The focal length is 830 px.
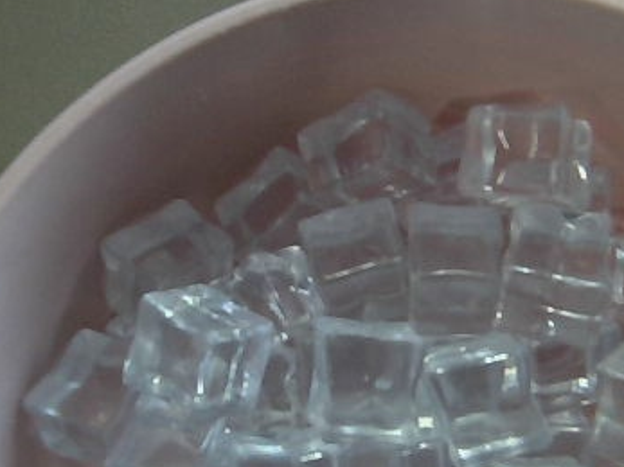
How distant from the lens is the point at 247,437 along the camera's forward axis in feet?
0.584

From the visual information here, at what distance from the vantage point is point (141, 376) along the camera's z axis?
178 mm

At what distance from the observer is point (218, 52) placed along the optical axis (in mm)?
151

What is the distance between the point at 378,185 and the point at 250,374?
52 millimetres

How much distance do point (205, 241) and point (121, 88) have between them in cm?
5.8

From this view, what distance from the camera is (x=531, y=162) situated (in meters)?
0.184

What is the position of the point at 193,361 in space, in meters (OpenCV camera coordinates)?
(-0.025, 0.027, 0.176)

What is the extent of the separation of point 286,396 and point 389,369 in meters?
0.023

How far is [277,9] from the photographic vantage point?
146mm

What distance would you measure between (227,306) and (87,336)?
0.116 feet

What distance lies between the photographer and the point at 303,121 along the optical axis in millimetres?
192

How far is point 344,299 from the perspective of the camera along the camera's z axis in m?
0.187

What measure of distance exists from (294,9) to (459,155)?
0.058m

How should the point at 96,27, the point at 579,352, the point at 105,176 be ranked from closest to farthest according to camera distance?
the point at 105,176
the point at 579,352
the point at 96,27

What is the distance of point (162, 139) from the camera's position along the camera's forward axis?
0.552 feet

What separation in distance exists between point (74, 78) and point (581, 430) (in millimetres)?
168

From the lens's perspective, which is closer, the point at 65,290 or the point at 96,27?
the point at 65,290

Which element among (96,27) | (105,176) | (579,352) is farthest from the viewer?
(96,27)

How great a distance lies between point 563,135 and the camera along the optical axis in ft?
0.601

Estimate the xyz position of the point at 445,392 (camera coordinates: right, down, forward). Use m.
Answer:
(0.029, 0.035, 0.181)

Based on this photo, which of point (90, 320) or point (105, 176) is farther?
point (90, 320)

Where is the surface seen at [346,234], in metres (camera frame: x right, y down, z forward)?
(0.008, 0.000, 0.190)

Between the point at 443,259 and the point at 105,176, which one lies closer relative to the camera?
the point at 105,176
